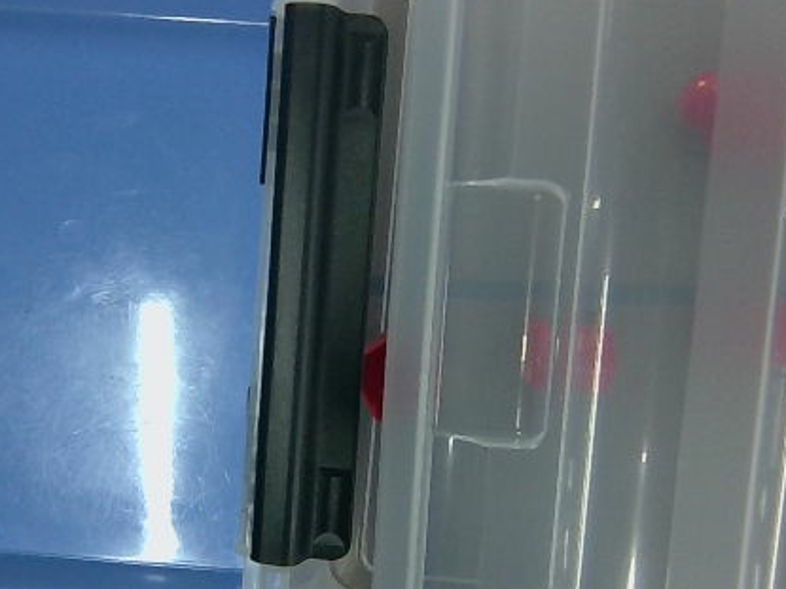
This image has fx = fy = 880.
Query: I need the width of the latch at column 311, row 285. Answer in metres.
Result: 0.034 metres
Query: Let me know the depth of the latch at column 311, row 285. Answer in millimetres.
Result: 275 millimetres
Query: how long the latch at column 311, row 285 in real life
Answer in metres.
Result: 0.175 metres
